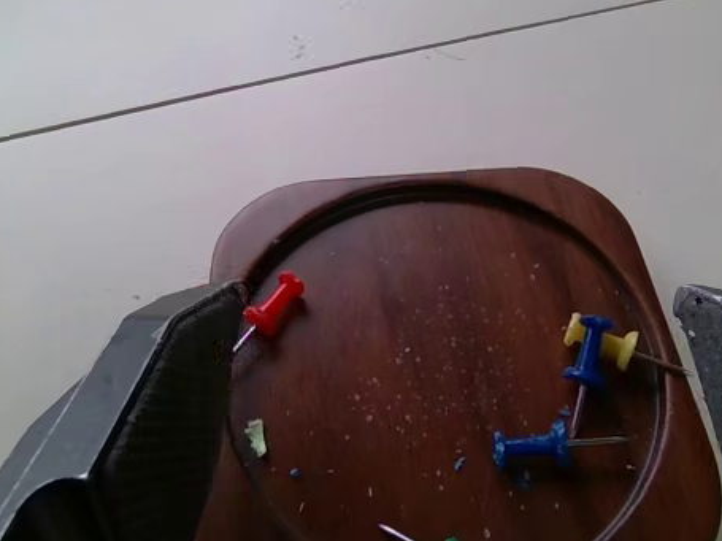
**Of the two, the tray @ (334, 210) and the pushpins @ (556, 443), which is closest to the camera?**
The pushpins.

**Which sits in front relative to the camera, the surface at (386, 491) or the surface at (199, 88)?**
The surface at (386, 491).

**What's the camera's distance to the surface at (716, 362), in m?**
0.091 m.

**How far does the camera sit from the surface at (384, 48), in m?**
0.203 m.

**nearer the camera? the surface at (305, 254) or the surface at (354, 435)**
The surface at (354, 435).

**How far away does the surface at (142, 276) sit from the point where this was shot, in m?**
0.157 m.

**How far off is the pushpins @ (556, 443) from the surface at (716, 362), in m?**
0.049 m.

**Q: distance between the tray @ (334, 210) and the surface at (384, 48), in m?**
0.073 m.

